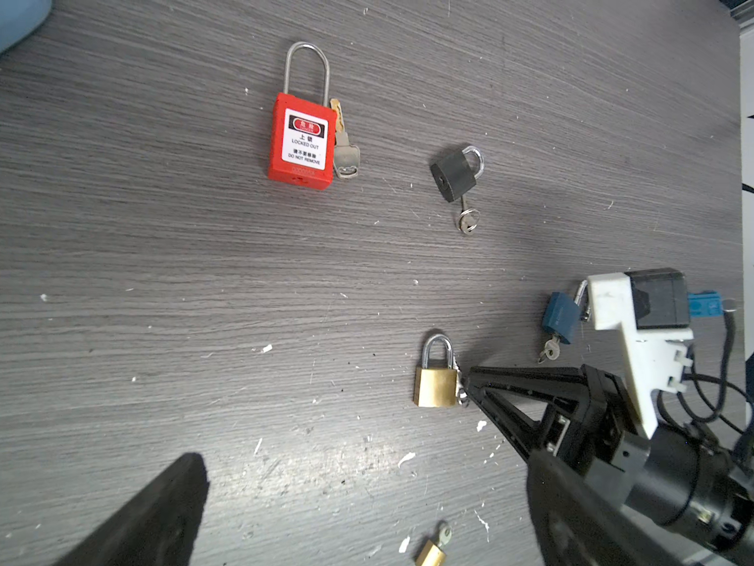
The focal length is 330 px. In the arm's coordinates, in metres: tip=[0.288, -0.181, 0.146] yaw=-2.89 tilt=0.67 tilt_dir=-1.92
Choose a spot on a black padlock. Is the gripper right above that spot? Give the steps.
Black padlock: pixel (453, 178)
Spot straight below the gripper: (274, 383)
Error right in the image ≈ 0.135 m
Error up in the image ≈ 0.142 m
Image right, in the arm's axes = (cos(yaw), sin(yaw)) = (cos(-2.89), sin(-2.89)) = (-0.969, -0.249)
Image up, in the arm's axes = (-sin(yaw), cos(yaw)) = (0.249, -0.969)
Move = error right × image right + error up × image up = 0.135 × (-0.969, -0.249) + 0.142 × (0.249, -0.969) = (-0.095, -0.171) m
Goal = tip + move = (0.288, -0.181) + (-0.095, -0.171) = (0.193, -0.352) m
Length of the move = √((-0.095)² + (-0.171)²) = 0.196 m
Lined up (within 0.02 m)? 0.196 ≥ 0.02, so no
